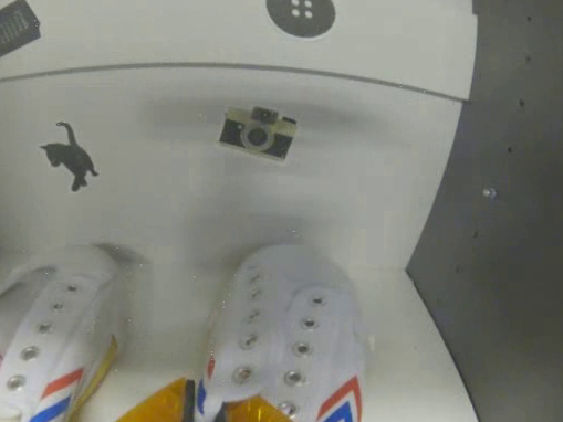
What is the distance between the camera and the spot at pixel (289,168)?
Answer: Roughly 8.7 inches
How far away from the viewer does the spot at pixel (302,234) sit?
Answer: Roughly 9.8 inches
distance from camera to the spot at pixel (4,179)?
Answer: Roughly 7.5 inches
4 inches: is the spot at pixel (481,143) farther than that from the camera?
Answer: Yes
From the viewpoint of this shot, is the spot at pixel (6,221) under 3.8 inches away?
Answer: No
